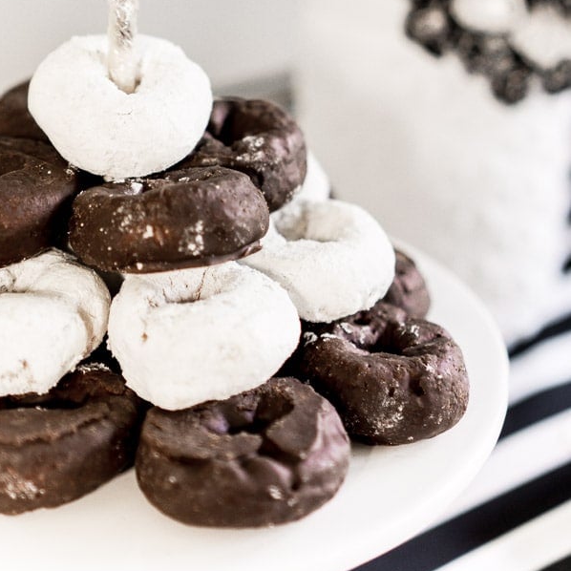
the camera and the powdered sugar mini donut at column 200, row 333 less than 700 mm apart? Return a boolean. true
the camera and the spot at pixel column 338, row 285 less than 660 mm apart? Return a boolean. true
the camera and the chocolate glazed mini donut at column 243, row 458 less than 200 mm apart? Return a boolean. false
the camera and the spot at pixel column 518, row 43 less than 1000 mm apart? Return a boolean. true
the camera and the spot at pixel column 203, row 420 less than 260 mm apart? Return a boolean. false
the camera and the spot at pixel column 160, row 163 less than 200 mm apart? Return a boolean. false
